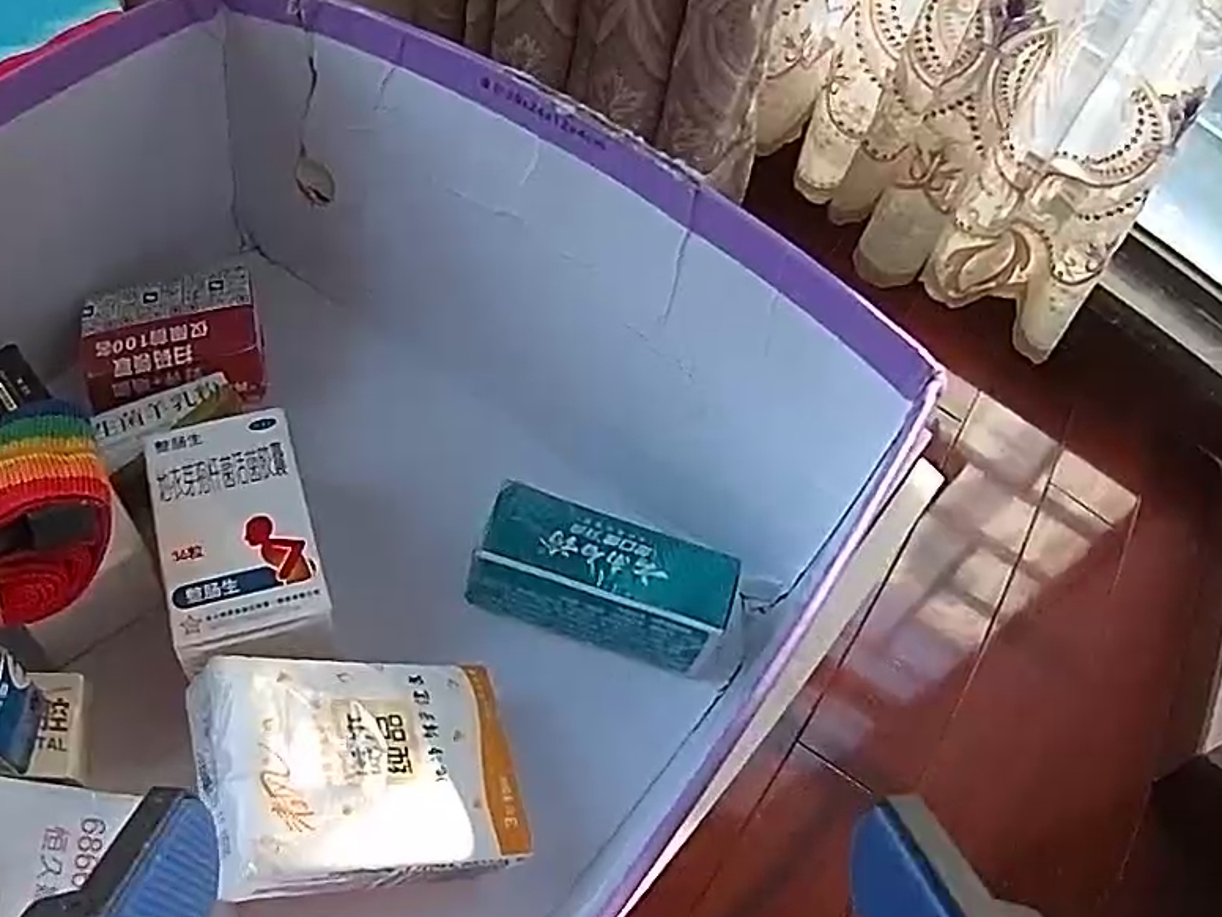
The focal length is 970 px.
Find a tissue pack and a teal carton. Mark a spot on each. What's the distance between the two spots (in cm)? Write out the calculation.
Tissue pack: pixel (358, 774), depth ≈ 20.7 cm
Teal carton: pixel (602, 574), depth ≈ 25.9 cm
Gap in the image plane ≈ 7.1 cm
Depth gap = 25.9 - 20.7 = 5.2 cm
Straight-line distance = √(gap in the image plane² + depth gap²) = √(7.1² + 5.2²) = 8.8 cm
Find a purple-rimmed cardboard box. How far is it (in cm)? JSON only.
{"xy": [862, 348], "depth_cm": 21.0}
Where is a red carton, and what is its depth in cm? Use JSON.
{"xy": [170, 348], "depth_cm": 28.1}
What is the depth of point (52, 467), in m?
0.203
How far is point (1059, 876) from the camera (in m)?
0.782
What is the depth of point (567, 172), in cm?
23.9
